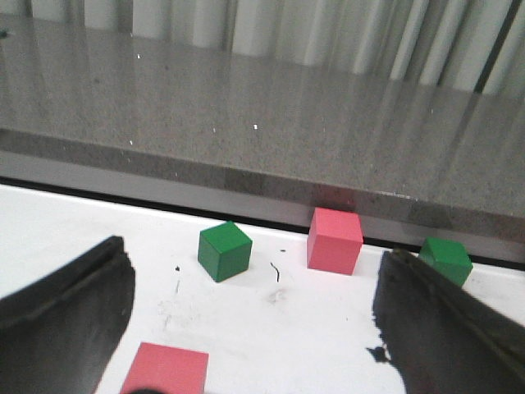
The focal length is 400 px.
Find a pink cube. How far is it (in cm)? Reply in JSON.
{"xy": [334, 242], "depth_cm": 51.0}
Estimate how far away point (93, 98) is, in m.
0.690
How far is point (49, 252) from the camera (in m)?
0.501
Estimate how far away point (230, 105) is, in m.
0.749
